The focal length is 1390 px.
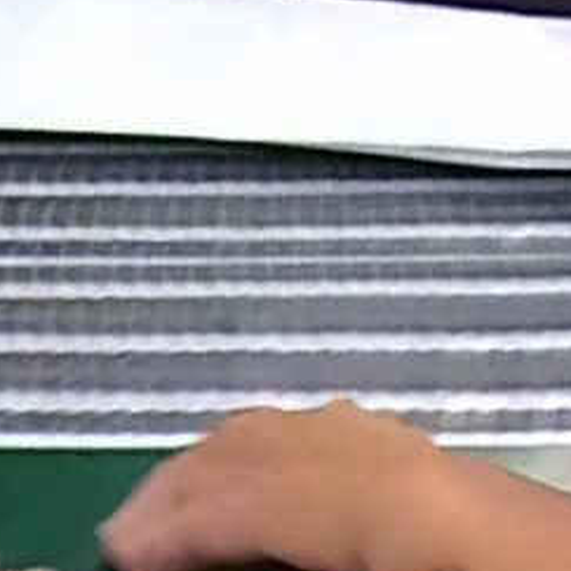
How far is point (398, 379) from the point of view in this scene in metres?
0.344

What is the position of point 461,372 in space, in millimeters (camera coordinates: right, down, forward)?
(43, 21, 343)

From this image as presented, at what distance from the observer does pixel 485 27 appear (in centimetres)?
45.0

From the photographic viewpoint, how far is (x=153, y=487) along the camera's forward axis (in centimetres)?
28.8

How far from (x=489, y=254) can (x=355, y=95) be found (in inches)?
5.40

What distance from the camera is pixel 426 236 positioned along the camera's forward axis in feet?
1.248

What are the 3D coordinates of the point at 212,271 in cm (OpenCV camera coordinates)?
(-1.9, -0.4, 37.0)

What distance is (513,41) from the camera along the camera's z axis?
0.459 m

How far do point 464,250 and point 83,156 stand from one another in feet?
0.382

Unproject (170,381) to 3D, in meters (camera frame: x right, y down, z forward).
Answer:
(-0.029, 0.024, 0.344)

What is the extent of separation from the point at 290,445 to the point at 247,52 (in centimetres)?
23.7

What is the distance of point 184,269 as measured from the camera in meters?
0.370

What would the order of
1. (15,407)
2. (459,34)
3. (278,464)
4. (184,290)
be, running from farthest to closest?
(459,34), (184,290), (15,407), (278,464)

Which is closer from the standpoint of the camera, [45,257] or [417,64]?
[45,257]

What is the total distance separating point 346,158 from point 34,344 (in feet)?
0.353

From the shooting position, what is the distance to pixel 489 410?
13.01 inches

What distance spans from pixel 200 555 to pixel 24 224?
154 mm

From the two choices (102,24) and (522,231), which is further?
(102,24)

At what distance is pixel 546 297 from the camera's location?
365mm

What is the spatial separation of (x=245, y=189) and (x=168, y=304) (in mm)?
53

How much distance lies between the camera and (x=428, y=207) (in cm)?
39.1

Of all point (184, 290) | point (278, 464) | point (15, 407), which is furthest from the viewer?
point (184, 290)
